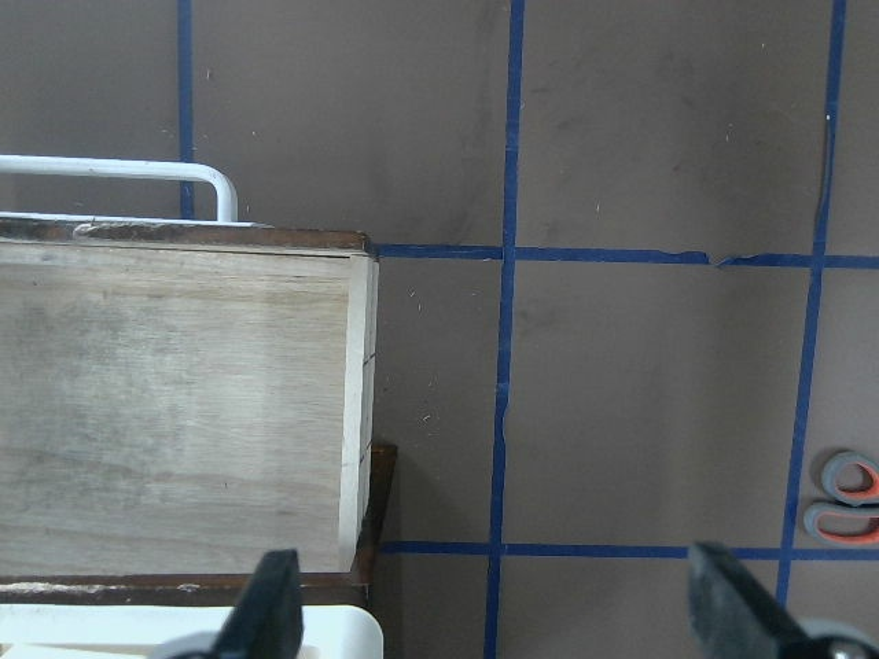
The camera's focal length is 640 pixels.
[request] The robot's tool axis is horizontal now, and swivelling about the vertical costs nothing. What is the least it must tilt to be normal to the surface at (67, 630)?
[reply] 13°
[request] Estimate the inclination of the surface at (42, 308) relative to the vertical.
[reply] 85°
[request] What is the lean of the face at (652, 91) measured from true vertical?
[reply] 90°
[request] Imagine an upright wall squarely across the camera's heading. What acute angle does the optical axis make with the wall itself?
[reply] 7°
